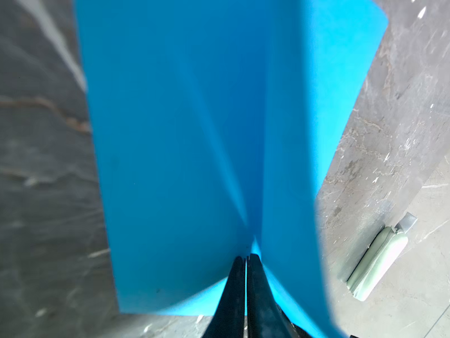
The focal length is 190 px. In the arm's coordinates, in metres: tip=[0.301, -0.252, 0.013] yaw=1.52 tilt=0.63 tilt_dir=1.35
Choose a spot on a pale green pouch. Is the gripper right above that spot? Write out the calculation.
Pale green pouch: at (377, 257)
Where the gripper would land: (239, 263)
Error right in the picture: about 0.327 m
Error up in the picture: about -0.275 m (measured in the arm's xy plane; from this camera angle, the point appears above the landing spot)
Picture right, in the arm's axes = (cos(yaw), sin(yaw)) = (cos(1.52), sin(1.52)) = (0.051, 0.999)
Picture up, in the arm's axes = (-sin(yaw), cos(yaw)) = (-0.999, 0.051)
Move = error right * picture right + error up * picture up = 0.327 * (0.051, 0.999) + (-0.275) * (-0.999, 0.051) = (0.291, 0.313) m
Goal = tip + move = (0.301, -0.252) + (0.291, 0.313) = (0.592, 0.061) m
Length of the move = sqrt(0.291^2 + 0.313^2) = 0.427 m
Lined up (within 0.02 m)? 0.427 >= 0.02, so no
